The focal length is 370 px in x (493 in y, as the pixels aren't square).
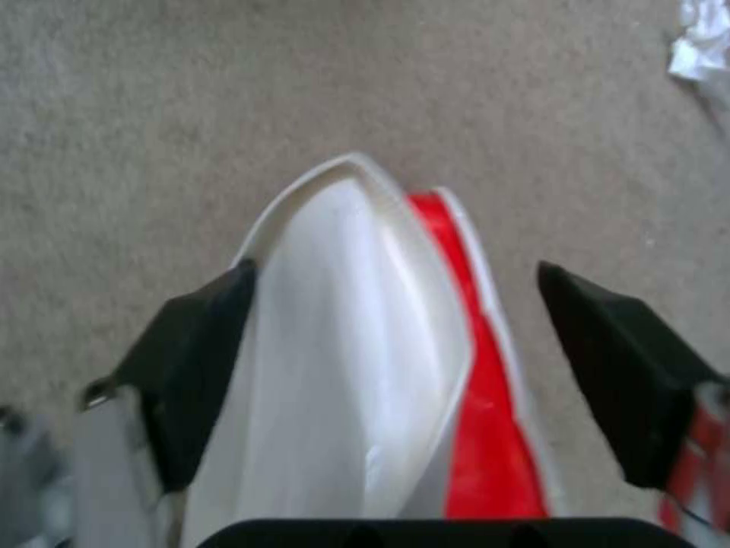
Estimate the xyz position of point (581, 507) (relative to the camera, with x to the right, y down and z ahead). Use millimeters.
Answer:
(118, 94, 194)

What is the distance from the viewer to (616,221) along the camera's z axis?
0.28 m

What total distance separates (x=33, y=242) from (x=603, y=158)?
1.200ft

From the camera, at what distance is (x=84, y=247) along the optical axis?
14.0 cm

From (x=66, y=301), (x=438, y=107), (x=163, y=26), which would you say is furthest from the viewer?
(x=438, y=107)

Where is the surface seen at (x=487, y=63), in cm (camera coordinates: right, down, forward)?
(9.4, -11.9, 27.3)

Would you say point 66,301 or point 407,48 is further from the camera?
point 407,48

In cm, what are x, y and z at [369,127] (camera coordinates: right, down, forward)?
(0.4, -6.4, 21.2)

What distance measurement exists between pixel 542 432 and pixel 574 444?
23mm

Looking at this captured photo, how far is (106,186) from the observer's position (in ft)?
0.49

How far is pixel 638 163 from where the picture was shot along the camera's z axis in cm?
31.9

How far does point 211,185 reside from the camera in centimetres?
16.7

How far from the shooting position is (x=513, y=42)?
0.30 m

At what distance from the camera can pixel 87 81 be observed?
158mm

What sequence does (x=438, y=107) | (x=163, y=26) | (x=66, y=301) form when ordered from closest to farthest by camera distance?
(x=66, y=301) → (x=163, y=26) → (x=438, y=107)

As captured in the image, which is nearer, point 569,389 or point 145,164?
point 145,164

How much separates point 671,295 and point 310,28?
30.8 cm

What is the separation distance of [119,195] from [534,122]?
27.0 cm

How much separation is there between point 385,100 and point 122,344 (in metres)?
0.17

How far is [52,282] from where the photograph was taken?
13.4cm

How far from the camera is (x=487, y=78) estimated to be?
0.27m

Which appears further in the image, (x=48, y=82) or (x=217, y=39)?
(x=217, y=39)

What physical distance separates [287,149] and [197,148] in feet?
0.14
